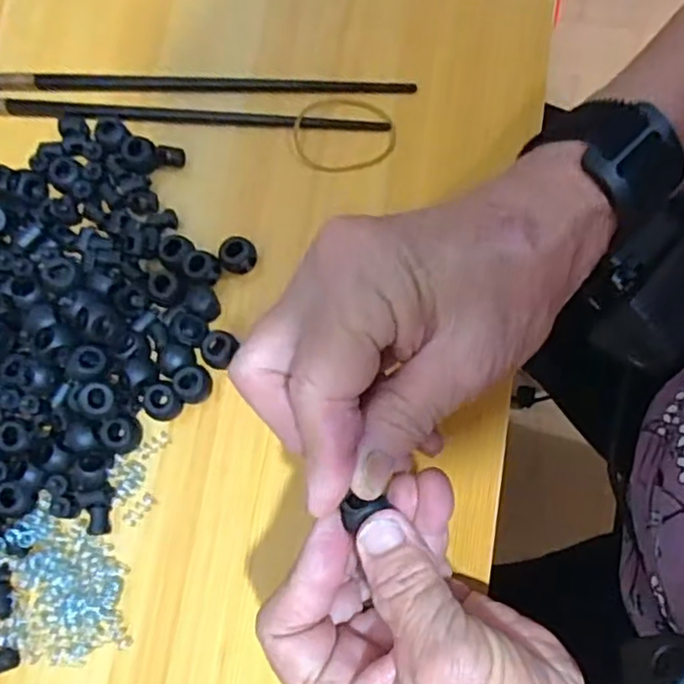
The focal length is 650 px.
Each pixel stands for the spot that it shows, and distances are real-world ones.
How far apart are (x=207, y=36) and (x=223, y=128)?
2.10 inches

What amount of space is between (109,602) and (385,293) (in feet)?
0.64

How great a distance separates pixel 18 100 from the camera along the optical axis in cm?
38.6

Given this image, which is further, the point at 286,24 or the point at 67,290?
the point at 286,24

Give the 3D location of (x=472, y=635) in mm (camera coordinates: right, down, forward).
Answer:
(42, 95, 196)

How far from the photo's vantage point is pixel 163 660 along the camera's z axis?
283mm

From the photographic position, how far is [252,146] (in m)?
0.36

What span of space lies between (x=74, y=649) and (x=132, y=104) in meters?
0.27

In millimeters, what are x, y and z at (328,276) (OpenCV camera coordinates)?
(-3, -19, 202)

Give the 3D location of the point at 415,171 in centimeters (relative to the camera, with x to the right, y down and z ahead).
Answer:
(3.9, -8.5, 34.7)

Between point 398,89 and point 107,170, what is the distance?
15.4cm

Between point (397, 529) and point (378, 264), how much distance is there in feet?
0.31

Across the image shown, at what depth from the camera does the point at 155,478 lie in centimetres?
30.9

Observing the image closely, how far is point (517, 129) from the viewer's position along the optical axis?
1.139 ft

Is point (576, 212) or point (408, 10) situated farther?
point (408, 10)

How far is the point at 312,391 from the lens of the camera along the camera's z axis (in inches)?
8.09

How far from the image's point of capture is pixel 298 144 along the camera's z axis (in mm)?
357

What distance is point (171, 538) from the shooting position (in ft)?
0.98

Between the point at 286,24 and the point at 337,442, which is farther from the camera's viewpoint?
the point at 286,24

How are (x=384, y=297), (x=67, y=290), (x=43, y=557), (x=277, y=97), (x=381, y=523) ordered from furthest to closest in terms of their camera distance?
(x=277, y=97)
(x=67, y=290)
(x=43, y=557)
(x=381, y=523)
(x=384, y=297)

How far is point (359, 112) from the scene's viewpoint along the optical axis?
0.36 metres

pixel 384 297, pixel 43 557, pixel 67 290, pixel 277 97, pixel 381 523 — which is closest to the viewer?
pixel 384 297
